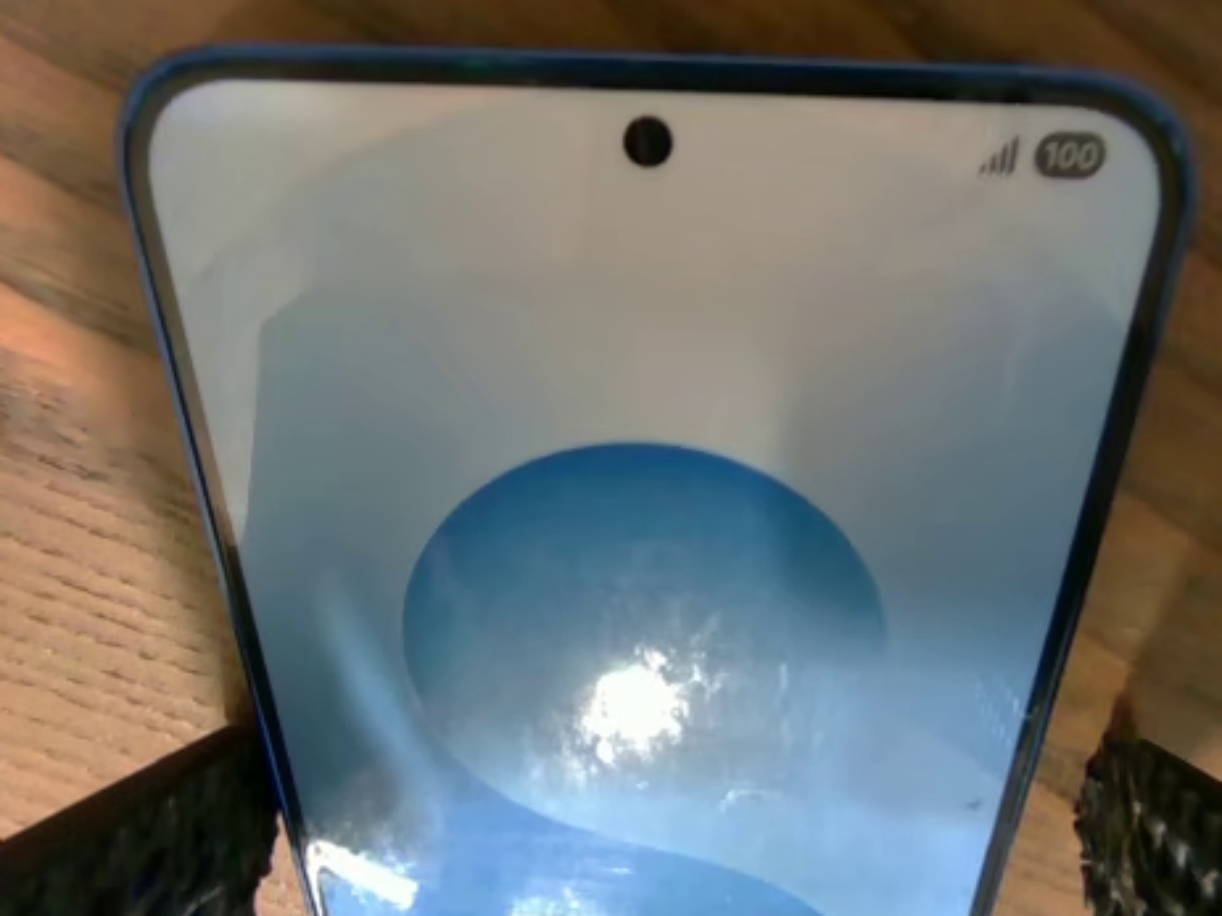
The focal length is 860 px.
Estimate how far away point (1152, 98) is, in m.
0.065
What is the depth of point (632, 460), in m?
0.073
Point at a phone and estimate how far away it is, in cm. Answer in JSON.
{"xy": [658, 339], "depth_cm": 6.9}
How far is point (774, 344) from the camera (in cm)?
6.9
